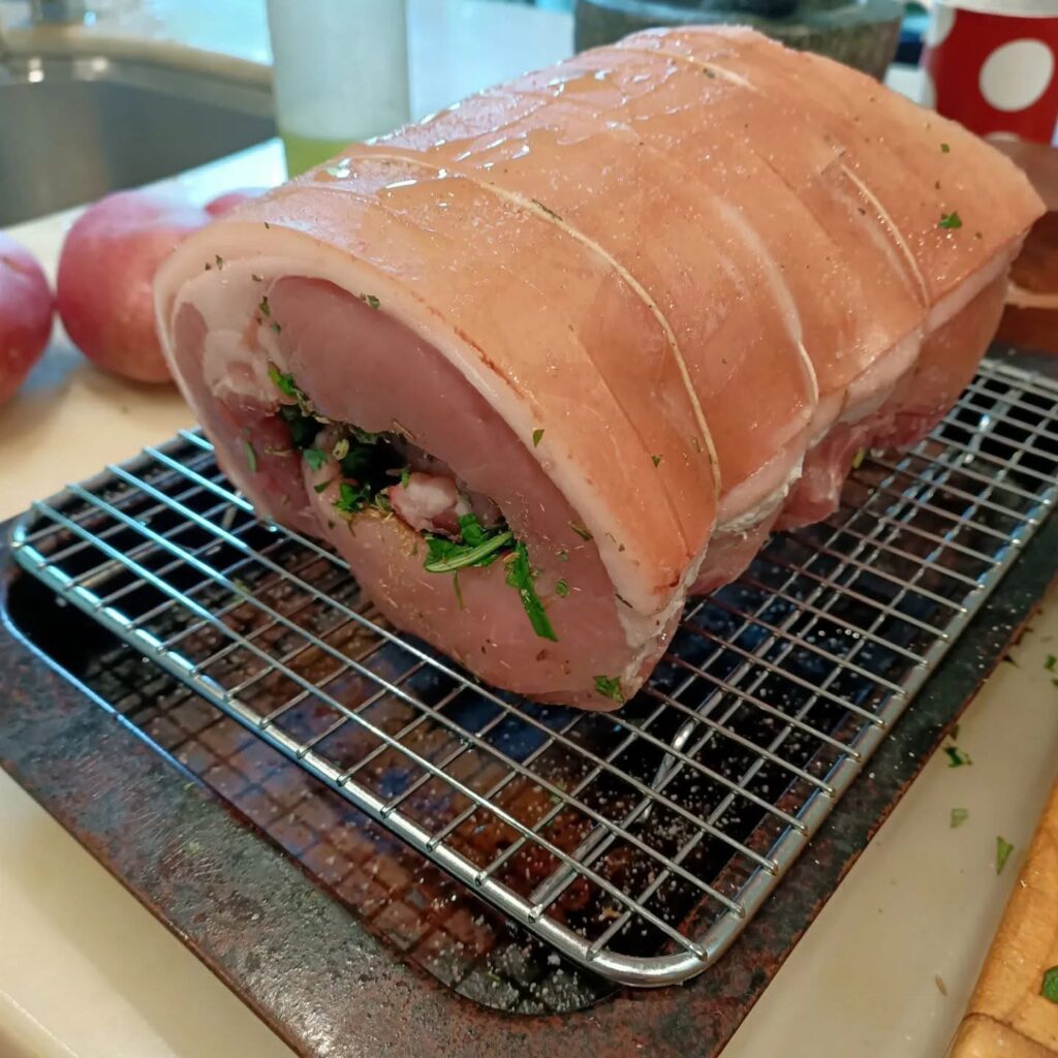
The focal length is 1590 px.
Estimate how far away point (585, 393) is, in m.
0.385
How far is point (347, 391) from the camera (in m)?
0.416
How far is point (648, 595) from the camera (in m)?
0.394
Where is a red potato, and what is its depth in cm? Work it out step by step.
Pixel: (121, 277)
Opposite edges: (103, 366), (137, 190)
Span in the image = √((137 − 103)² + (366 − 190)²) = 179 px
Real span ≈ 6.5 cm
Depth = focal length × real span ÷ span in the image = 1590 × 6.5 ÷ 179 = 57.7 cm
